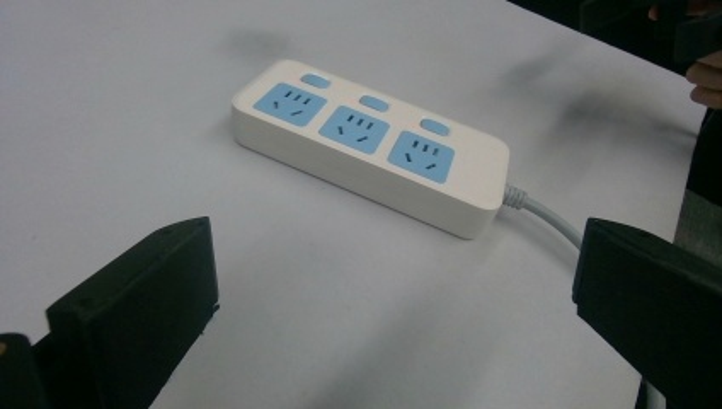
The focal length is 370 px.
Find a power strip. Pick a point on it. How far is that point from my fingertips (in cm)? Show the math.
Where the fingertips would meet: pixel (392, 229), depth ~ 11.4 cm
Power strip: pixel (372, 144), depth ~ 21.1 cm
Forward = object depth - fingertip depth = 21.1 - 11.4 = 9.7 cm
Right of the fingertips ~ -0.3 cm
Down from the fingertips ~ -4.2 cm
Total distance = sqrt(forward**2 + right**2 + down**2) = sqrt(9.7**2 + (-0.3)**2 + (-4.2)**2) = 10.6 cm
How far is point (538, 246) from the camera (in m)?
0.224
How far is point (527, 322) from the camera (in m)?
0.187
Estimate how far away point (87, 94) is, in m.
0.239
